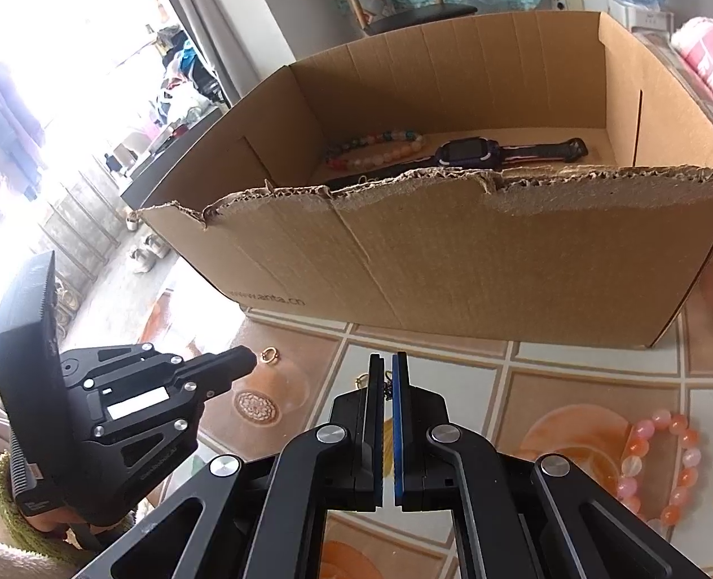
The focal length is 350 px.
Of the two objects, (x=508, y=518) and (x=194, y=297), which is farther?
(x=194, y=297)

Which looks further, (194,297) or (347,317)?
(194,297)

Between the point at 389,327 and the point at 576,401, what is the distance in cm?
11.2

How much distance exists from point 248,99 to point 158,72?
2632 mm

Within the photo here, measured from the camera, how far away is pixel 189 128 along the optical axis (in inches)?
46.92

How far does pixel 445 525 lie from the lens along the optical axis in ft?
0.418

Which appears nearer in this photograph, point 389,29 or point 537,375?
point 537,375

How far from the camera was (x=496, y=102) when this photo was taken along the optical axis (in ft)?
0.832

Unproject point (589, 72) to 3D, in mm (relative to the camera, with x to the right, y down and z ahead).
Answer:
(180, -174, 188)

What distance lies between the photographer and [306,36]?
1340mm

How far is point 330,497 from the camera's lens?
7.0cm

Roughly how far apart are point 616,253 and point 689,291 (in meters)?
0.043

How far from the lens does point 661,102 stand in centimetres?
9.0

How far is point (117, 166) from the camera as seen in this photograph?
4.975 feet

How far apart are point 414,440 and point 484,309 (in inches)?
3.32

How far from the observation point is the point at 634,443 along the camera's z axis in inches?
4.14

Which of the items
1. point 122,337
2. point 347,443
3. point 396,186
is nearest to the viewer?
point 347,443

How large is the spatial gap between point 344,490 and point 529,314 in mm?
110

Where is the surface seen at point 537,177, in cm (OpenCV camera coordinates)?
(4.8, -3.0, 8.1)

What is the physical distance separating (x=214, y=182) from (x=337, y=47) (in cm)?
16.7

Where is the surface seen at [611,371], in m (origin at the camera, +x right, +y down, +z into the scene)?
(0.123, 0.041, 0.132)

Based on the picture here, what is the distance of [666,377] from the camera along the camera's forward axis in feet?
0.375

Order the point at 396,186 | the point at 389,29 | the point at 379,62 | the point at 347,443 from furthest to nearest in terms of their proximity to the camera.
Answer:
1. the point at 389,29
2. the point at 379,62
3. the point at 396,186
4. the point at 347,443
